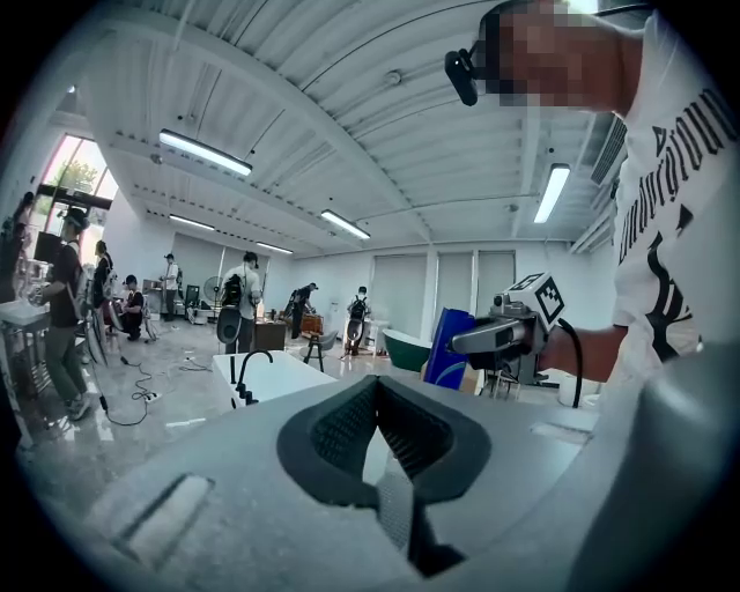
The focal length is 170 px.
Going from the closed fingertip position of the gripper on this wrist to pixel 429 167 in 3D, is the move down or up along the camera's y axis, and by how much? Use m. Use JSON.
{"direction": "up", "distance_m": 1.610}

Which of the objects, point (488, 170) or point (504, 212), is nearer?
point (488, 170)

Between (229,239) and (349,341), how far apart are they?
5.042 m

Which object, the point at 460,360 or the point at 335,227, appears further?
the point at 335,227

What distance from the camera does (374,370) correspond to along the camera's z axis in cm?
319.1

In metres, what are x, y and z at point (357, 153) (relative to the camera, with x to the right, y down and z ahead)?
(-0.152, -1.532, 1.616)

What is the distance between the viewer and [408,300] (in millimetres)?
4277

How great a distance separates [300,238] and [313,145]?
3.703m

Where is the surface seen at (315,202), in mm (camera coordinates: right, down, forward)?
(-1058, -1677, 2974)

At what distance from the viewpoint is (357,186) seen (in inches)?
95.48

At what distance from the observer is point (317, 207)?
10.319ft

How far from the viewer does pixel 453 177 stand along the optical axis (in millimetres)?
1917

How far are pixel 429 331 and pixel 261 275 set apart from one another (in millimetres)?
5326

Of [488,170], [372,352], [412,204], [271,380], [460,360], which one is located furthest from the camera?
[372,352]

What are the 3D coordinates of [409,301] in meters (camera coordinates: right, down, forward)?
(0.946, 0.218, 4.254)

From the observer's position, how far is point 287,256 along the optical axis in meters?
5.525

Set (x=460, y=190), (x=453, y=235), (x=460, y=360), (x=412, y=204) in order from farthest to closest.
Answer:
(x=453, y=235), (x=412, y=204), (x=460, y=190), (x=460, y=360)

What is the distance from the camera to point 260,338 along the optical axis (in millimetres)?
2239

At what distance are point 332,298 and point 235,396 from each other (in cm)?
449.0

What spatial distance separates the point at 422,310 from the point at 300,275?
14.197 feet

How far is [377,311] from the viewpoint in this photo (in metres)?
4.695

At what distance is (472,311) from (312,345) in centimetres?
316.3

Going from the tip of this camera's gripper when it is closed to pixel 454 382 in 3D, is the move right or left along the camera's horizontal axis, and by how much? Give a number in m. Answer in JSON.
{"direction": "right", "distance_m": 0.120}

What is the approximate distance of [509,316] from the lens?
0.704ft

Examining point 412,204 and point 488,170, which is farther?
point 412,204

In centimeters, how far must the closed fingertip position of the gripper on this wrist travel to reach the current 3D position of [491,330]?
16.7

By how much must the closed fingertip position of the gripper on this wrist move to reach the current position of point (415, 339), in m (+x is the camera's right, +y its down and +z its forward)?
(0.974, 0.998, 3.650)
